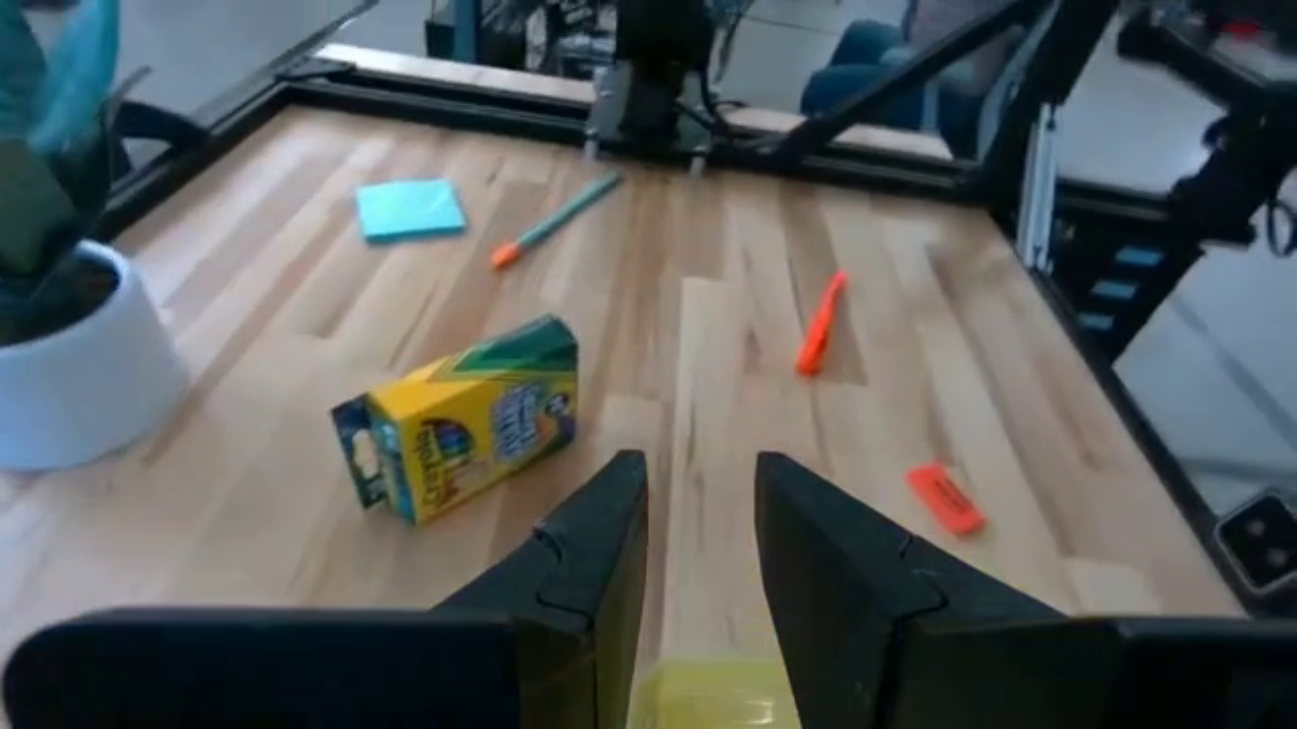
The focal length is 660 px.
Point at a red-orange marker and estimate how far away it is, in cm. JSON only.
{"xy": [821, 322], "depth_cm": 48.9}
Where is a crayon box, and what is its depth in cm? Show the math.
Position in the image: (463, 414)
Edge pixels: (351, 477), (576, 375)
Size in the image = sqrt((576 - 351)^2 + (477 - 375)^2) = 247 px
Actual size: about 12.1 cm
Depth = focal length * actual size / size in the image = 660 * 12.1 / 247 = 32.3 cm
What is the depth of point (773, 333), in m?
0.484
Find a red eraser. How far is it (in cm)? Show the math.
Position in the image: (941, 497)
Edge pixels: (917, 466), (972, 533)
Size in the image = sqrt((972 - 917)^2 + (533 - 466)^2) = 87 px
Actual size: about 4.8 cm
Depth = focal length * actual size / size in the image = 660 * 4.8 / 87 = 36.4 cm
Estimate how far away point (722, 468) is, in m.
0.384
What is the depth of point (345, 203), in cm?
53.9
